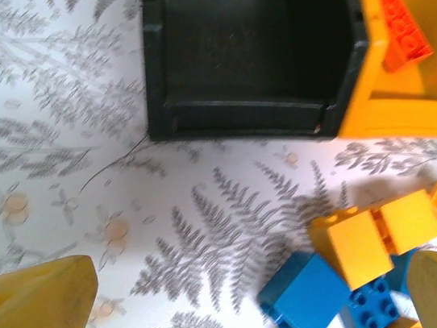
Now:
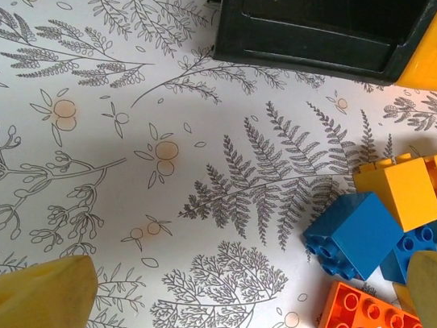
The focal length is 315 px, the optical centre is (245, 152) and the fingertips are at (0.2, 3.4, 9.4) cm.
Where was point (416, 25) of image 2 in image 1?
[341, 87]
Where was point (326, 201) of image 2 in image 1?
[280, 259]
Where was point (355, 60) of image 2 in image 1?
[289, 123]
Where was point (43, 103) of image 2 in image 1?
out of view
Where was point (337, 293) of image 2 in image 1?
out of view
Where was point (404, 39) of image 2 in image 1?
[334, 100]
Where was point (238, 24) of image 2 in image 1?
[163, 111]
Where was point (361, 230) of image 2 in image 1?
[305, 294]
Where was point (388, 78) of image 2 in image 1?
[326, 135]
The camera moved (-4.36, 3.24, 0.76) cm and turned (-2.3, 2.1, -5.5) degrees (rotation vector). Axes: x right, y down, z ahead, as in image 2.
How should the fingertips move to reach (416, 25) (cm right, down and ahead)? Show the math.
In image 1: (341, 87)
Lens distortion: small
With the camera's turn undone = (341, 87) rotated by (2.3, -2.1, 5.5) degrees = (336, 83)
Shift in x = 336 - 416 = -80 px
Pixels from centre = 336 - 245 = 91 px
Depth = (focal length * move right - pixels from centre * move ahead) / shift = (315 * (-4.36) - 91 * 0.76) / (-80) = (-1373.4 - 69.16) / (-80) = -1442.56 / (-80) = 18.0 cm
Right of the camera ≈ 9.9 cm
Down from the camera ≈ -7.4 cm
From the fingertips = (right, down, depth) - fingertips = (9.9, -7.4, 18.0) - (0.2, 3.4, 9.4) = (9.7, -10.8, 8.6) cm
If I closed now, would that point be between the fingertips? no
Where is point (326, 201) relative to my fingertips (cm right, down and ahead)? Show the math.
In image 1: (280, 259)
Lens distortion: small
With the camera's turn undone = (280, 259) rotated by (2.3, -2.1, 5.5) degrees = (258, 247)
Shift in x = 258 - 326 = -68 px
Pixels from centre = 258 - 245 = 13 px
Depth = (focal length * move right - pixels from centre * move ahead) / shift = (315 * (-4.36) - 13 * 0.76) / (-68) = (-1373.4 - 9.88) / (-68) = -1383.28 / (-68) = 20.3 cm
Right of the camera = (x - centre x) * depth / focal length = (326 - 245) * 20.3 / 315 = 5.2 cm
Down from the camera = (y - centre y) * depth / focal length = (201 - 152) * 20.3 / 315 = 3.2 cm
From the fingertips = (right, down, depth) - fingertips = (5.2, 3.2, 20.3) - (0.2, 3.4, 9.4) = (5.0, -0.2, 10.9) cm
If I closed now, would that point be between the fingertips? no
